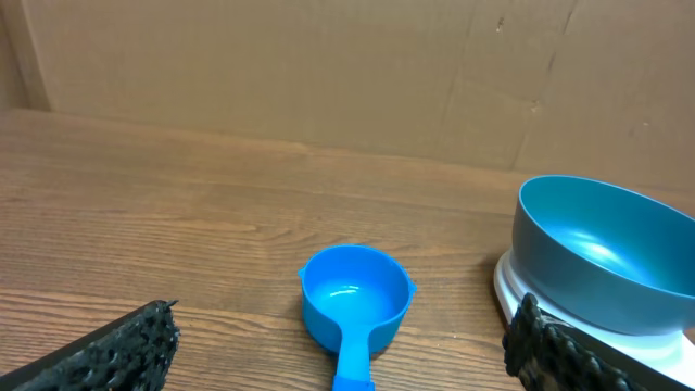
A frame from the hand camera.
Input: In photo terms, if a rope tied to the blue bowl seen at (604,242) is pulled leftwards, does the blue bowl seen at (604,242) move away from the centre or toward the centre?
Output: toward the centre
Input: To keep a napkin apart from the white scale seen at (665,352), which side of the photo, left or right, should it be placed on?
Output: left
